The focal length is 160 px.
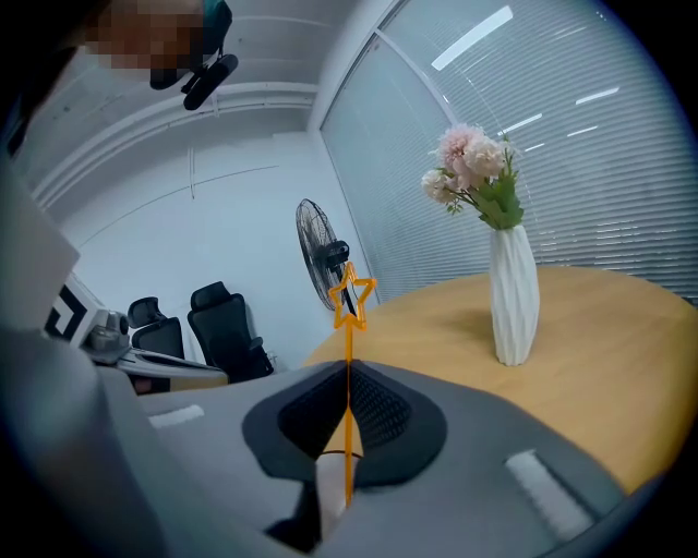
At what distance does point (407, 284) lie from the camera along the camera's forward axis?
1216 millimetres

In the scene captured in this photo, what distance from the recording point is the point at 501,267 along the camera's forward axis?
0.550ft

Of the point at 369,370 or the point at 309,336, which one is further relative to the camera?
the point at 309,336

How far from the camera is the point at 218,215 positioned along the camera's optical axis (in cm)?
125.6

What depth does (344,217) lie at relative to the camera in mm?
1606

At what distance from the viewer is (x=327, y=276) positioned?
1220 millimetres

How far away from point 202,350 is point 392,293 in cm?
173.5

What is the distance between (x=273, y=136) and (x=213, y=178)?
0.842 meters

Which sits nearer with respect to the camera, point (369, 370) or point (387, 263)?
point (369, 370)

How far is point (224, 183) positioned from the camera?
1.269 meters

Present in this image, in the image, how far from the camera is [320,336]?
1.614 m

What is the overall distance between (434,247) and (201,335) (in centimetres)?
188.9

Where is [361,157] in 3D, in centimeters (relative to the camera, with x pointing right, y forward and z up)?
(10.1, 111.8, 95.4)

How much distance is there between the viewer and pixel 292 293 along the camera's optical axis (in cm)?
151.8

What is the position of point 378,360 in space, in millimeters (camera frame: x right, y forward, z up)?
(67, 339, -179)

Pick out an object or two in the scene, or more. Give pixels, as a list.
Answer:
- thin orange star stick (349,435)

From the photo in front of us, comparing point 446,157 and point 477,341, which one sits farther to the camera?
point 477,341

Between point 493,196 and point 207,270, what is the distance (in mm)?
1799
